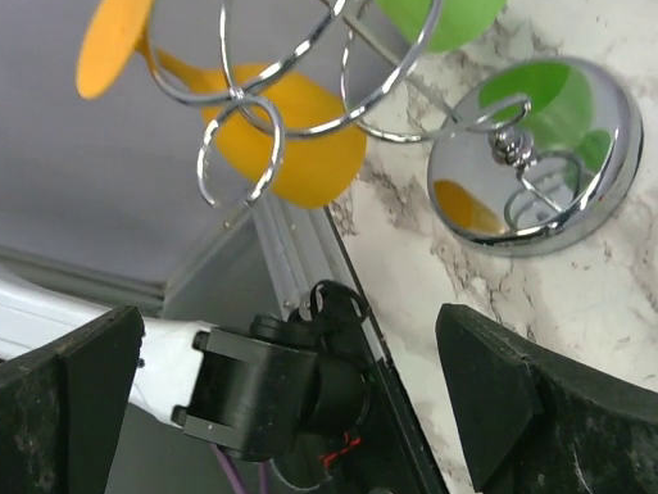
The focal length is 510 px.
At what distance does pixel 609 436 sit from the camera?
6.8 centimetres

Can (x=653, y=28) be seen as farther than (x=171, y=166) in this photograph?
No

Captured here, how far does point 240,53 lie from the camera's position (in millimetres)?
471

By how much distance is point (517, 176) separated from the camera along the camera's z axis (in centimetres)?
34.7

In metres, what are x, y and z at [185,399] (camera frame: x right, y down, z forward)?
(-0.086, 0.092, 0.299)

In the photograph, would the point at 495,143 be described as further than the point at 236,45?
No

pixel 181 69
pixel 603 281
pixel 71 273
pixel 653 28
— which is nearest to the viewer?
pixel 181 69

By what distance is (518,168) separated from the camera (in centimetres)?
34.8

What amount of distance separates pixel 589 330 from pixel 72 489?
0.294 m

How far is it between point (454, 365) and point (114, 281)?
58.8 cm

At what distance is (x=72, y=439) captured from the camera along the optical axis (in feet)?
0.334

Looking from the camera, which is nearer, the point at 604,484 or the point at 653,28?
the point at 604,484

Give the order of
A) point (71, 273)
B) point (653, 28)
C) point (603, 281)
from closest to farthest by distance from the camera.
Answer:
1. point (603, 281)
2. point (653, 28)
3. point (71, 273)

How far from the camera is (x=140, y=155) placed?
0.523 metres

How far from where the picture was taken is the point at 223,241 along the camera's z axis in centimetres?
60.8

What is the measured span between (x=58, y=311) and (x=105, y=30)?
172 mm

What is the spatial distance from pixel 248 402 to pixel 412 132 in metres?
0.278

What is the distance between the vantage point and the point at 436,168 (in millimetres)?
397

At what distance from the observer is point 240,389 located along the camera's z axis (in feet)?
0.970

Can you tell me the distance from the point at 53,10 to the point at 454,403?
1.412 feet

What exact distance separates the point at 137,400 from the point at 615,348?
0.933 ft

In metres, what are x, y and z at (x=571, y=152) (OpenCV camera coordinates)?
(0.155, -0.061, 0.327)

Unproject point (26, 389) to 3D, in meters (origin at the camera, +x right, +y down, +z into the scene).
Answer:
(-0.053, 0.025, 0.085)
